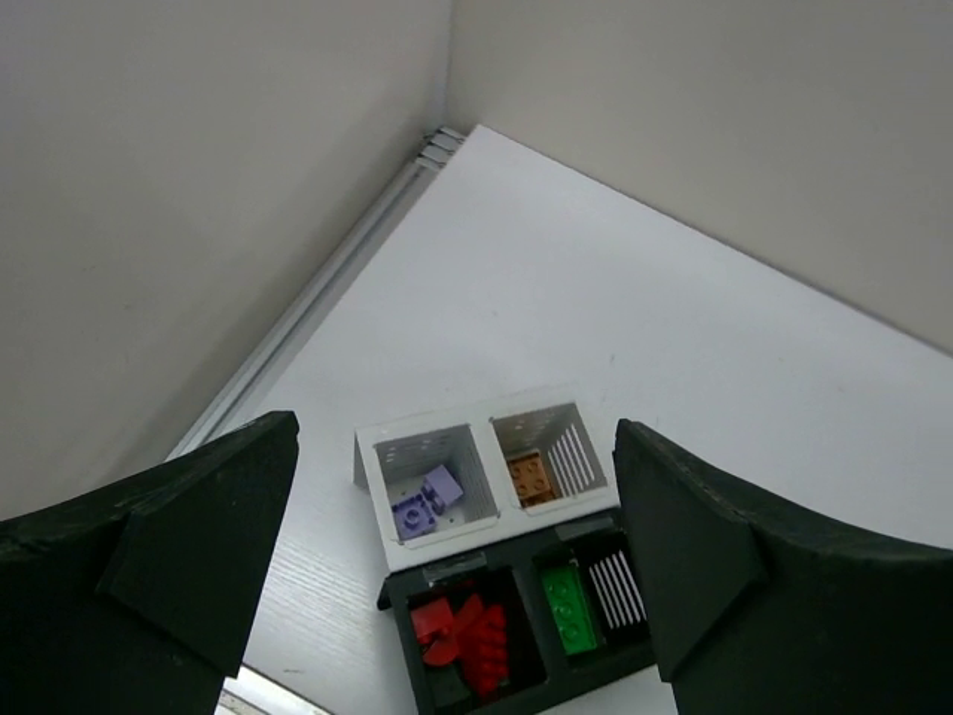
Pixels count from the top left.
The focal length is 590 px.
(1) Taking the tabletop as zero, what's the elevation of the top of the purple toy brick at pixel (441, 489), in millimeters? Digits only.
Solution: 59
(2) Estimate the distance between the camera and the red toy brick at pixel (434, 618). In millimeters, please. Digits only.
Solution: 418
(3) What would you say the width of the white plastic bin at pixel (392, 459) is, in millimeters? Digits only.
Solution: 103
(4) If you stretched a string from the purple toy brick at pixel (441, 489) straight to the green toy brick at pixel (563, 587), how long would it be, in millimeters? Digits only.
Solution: 128
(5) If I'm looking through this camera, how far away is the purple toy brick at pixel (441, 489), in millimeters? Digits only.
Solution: 497
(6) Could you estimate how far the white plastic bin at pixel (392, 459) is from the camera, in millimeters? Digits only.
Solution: 472
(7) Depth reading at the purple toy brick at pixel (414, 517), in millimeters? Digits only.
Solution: 502
